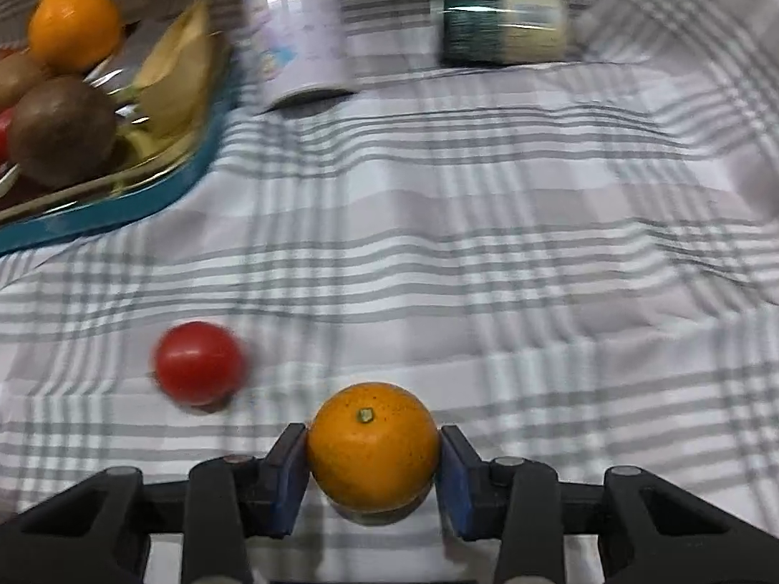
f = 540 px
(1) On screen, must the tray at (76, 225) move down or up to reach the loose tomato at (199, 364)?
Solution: down
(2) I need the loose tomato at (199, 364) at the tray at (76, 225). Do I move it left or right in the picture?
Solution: left
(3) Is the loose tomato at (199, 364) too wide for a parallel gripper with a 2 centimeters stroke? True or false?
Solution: true
